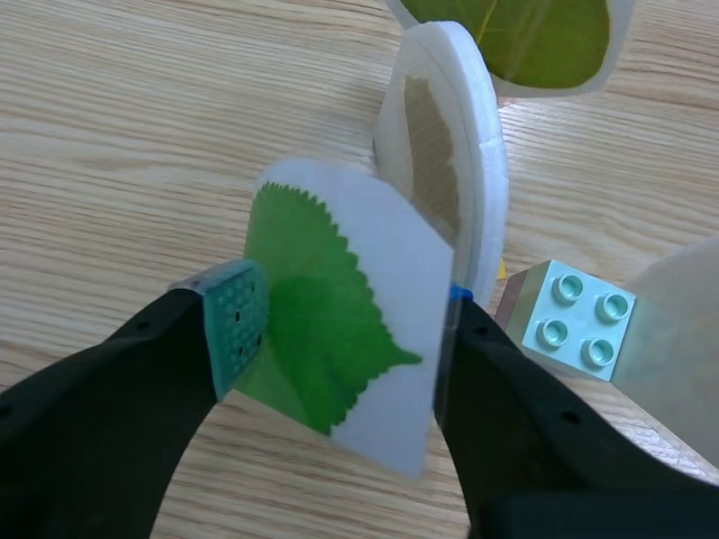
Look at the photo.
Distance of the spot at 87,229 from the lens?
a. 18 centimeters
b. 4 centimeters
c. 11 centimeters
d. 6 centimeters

a.

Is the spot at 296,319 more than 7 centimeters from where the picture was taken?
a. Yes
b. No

a.

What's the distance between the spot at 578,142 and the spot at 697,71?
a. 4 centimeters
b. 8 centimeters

b.

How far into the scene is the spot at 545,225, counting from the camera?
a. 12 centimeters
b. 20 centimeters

b.

